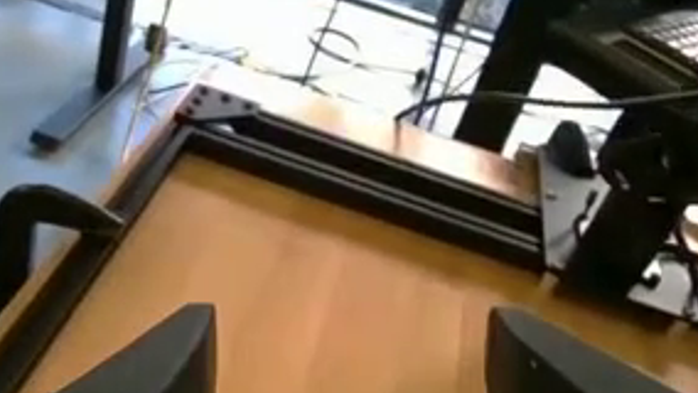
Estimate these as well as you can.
how far away is the spot at (87, 160) from the camera in this shot
=> about 2.005 m
the spot at (539, 340) further from lens than the spot at (635, 318)
=> no
I'd like to know which is nearer the camera: the spot at (568, 173) or the spot at (45, 106).
=> the spot at (568, 173)
Who is nearer to the camera, the spot at (468, 246) or the spot at (288, 318)?
=> the spot at (288, 318)
Judging from the image, how far is the spot at (87, 160) from the spot at (539, 340)?
=> about 2.038 m
